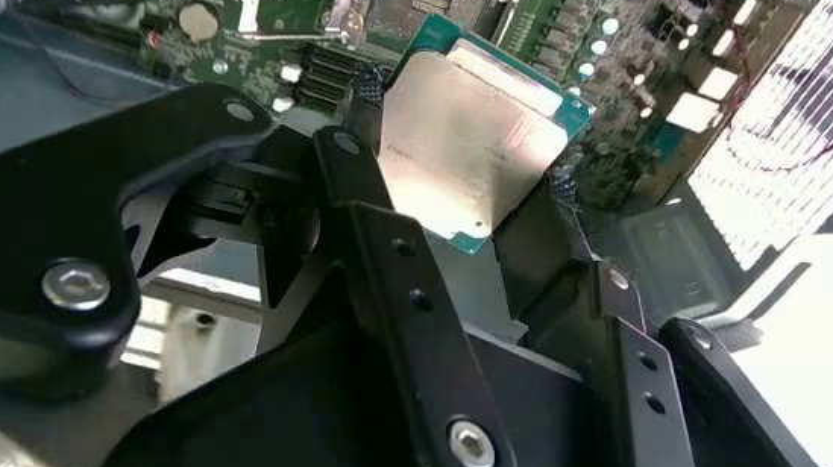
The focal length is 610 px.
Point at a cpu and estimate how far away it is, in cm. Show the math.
Location: (480, 144)
Opposite edges: (386, 92), (535, 183)
Apparent span = sqrt((535 - 386)^2 + (183 - 92)^2) = 175 px
True span: about 4.3 cm
Depth = focal length * true span / apparent span = 610 * 4.3 / 175 = 15.0 cm
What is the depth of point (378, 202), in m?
0.099
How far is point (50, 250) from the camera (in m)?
0.064
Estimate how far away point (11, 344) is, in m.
0.056
